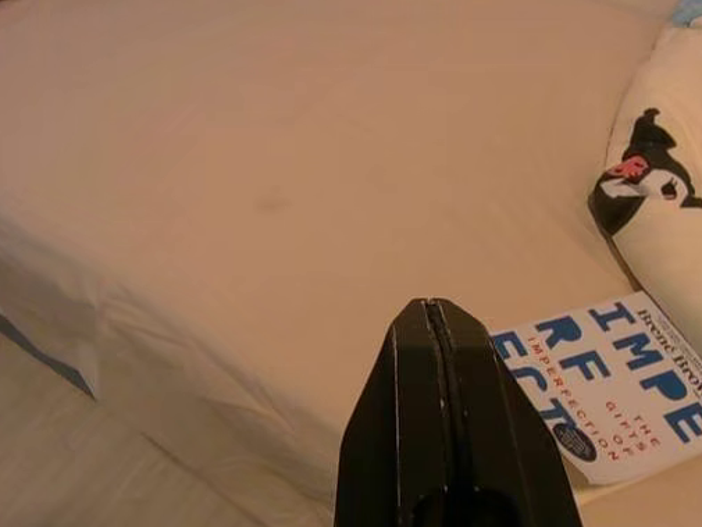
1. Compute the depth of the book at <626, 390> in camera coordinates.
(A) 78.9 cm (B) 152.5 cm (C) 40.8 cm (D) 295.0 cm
(C)
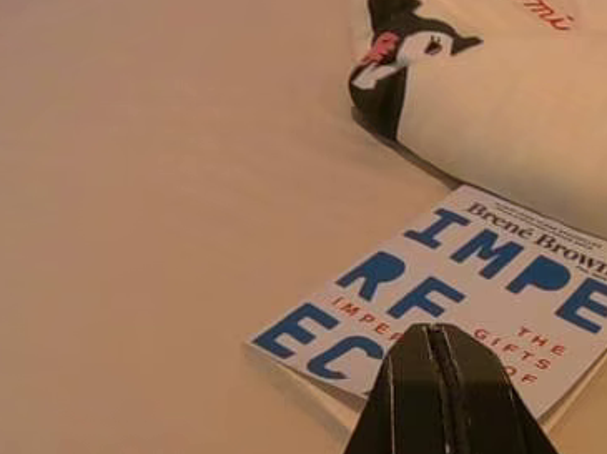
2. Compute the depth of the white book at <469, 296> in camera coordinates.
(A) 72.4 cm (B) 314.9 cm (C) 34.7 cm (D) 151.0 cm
(C)
